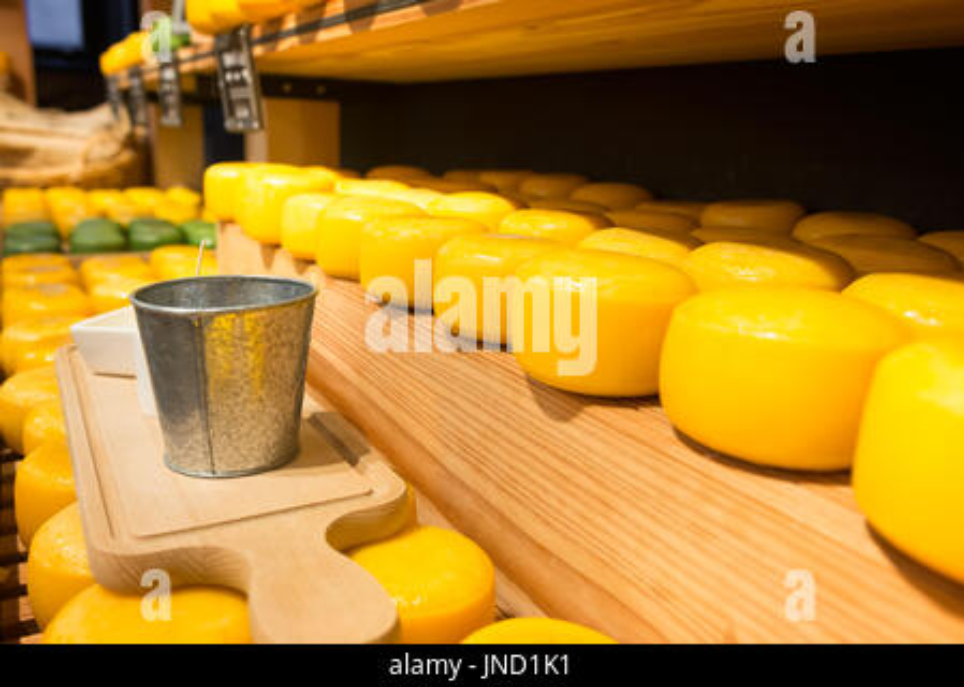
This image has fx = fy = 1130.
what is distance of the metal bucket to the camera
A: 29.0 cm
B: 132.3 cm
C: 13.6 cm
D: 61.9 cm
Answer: D
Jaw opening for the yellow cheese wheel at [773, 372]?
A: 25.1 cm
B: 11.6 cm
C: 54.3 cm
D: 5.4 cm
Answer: B
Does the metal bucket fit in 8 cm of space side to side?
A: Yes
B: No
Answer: B
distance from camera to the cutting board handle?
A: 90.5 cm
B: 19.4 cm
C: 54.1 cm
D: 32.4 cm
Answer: C
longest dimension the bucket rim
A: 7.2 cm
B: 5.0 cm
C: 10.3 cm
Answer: C
